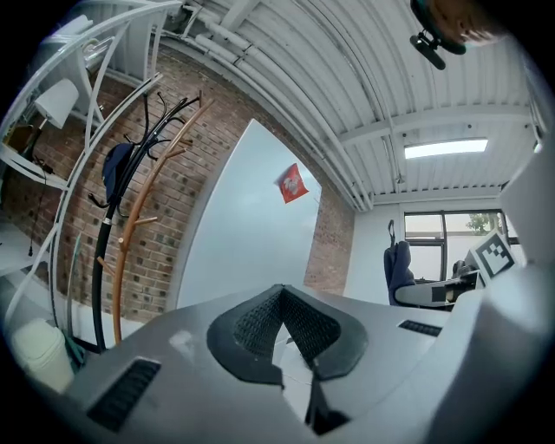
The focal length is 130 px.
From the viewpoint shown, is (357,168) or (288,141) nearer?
(288,141)

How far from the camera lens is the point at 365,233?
8.895 feet

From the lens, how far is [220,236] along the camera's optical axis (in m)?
0.342

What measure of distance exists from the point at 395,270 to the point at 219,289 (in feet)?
1.336

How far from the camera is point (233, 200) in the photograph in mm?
369

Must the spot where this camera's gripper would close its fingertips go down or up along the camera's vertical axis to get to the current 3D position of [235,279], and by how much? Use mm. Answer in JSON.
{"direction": "down", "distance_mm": 123}

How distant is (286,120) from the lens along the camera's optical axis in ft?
4.383

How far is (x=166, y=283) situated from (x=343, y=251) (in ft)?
8.925

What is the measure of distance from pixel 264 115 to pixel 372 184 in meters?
2.465

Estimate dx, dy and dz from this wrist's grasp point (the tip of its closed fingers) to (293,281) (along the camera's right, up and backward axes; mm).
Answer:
(47, -215, -447)

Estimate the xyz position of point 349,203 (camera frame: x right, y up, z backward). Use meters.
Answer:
(1.515, 0.408, -2.739)

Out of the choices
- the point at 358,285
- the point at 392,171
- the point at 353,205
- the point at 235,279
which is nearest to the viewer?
the point at 235,279

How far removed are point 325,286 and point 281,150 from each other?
213.2 cm

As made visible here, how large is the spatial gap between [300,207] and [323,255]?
1.535 m

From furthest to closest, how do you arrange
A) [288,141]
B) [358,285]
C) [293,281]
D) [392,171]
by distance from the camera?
[358,285] → [392,171] → [288,141] → [293,281]

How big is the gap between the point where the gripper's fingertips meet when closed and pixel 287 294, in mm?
14

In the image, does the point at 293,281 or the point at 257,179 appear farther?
the point at 293,281

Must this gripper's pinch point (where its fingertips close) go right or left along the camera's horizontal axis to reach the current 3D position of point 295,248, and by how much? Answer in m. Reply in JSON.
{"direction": "right", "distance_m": 0.053}

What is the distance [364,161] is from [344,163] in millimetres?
418

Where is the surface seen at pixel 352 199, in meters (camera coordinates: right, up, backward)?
(1.455, 0.462, -2.477)

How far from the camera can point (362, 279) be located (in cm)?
239.2

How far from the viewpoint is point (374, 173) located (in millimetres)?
2115

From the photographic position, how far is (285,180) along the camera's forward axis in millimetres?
494

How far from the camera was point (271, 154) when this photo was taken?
0.468 m

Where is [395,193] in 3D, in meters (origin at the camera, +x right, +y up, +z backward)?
(2.571, 0.625, -2.370)

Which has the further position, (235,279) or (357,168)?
(357,168)

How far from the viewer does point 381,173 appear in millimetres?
2057
